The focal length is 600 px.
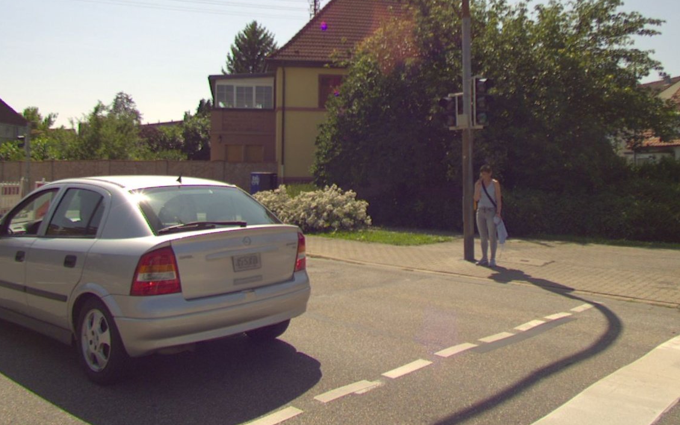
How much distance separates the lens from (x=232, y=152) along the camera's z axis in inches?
1099

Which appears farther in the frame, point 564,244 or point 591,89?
point 591,89

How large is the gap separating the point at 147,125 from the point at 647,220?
4033cm

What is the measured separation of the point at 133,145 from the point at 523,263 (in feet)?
118

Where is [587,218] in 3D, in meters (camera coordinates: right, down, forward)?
(6.38, 0.12, 15.53)

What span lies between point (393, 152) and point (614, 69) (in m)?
7.18

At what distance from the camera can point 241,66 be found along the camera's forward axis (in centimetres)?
5694

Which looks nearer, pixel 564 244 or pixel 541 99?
pixel 564 244

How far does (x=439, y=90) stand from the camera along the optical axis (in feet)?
56.7

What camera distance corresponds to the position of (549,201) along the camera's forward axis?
16.0 m

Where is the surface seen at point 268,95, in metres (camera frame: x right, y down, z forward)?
(-3.89, -6.25, 32.59)

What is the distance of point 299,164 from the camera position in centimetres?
2715

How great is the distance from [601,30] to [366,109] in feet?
25.6

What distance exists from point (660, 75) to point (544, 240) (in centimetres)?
876

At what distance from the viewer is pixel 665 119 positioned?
18065mm

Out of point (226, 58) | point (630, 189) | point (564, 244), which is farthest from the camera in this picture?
point (226, 58)

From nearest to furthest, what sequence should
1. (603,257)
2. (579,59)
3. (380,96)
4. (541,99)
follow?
1. (603,257)
2. (579,59)
3. (541,99)
4. (380,96)

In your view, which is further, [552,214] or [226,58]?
[226,58]

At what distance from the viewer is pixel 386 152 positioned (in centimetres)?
1772

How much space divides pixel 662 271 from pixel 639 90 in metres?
9.87

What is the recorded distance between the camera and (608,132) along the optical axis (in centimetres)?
1634

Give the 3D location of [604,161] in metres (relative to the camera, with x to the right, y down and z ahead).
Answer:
(7.44, -1.42, 16.76)

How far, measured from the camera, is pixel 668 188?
1595 cm
